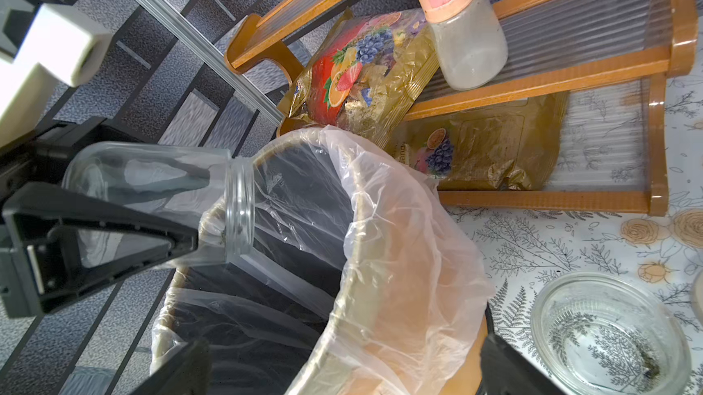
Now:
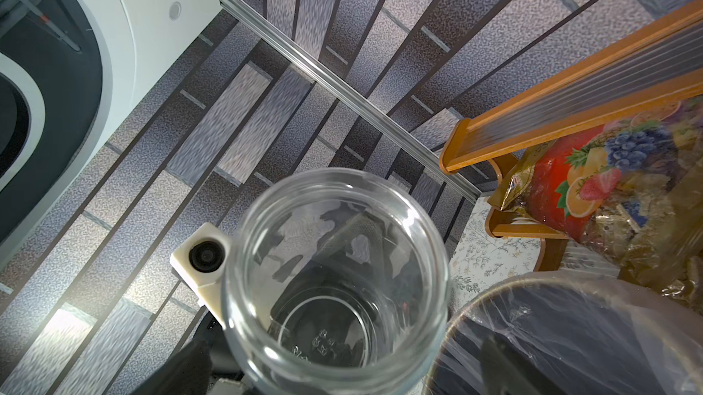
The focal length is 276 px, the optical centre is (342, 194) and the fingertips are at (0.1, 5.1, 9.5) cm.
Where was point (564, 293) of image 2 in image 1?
[301, 151]
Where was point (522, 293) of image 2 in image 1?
[275, 161]
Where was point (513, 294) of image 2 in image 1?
[266, 164]
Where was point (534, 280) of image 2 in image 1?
[281, 143]
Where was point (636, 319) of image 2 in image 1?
[330, 143]
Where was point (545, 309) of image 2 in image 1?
[295, 176]
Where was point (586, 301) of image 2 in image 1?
[313, 150]
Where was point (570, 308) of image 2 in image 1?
[312, 170]
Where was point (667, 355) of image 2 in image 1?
[341, 158]
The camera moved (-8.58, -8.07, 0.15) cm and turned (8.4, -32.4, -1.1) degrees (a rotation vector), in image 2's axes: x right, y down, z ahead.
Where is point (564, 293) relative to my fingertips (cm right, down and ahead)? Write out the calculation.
Same point in image 1: (301, 151)
Lens distortion: small, but non-square pixels can throw off triangulation
Depth by eye: about 24.3 cm
Right of the camera: about 19.6 cm
Down from the camera: about 8.2 cm
Offset = (right, down, depth) - fingertips = (19.6, 8.2, 24.3) - (0.1, 5.1, 9.5) = (19.5, 3.1, 14.8) cm
Between the fingers? no
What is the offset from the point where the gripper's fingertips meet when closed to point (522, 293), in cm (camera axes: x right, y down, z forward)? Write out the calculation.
Same point in image 1: (275, 161)
Lens distortion: small, but non-square pixels can throw off triangulation
Depth by eye: about 27.5 cm
Right of the camera: about 18.0 cm
Down from the camera: about 9.2 cm
Offset = (right, down, depth) - fingertips = (18.0, 9.2, 27.5) - (0.1, 5.1, 9.5) = (17.9, 4.1, 18.0) cm
Between the fingers? no
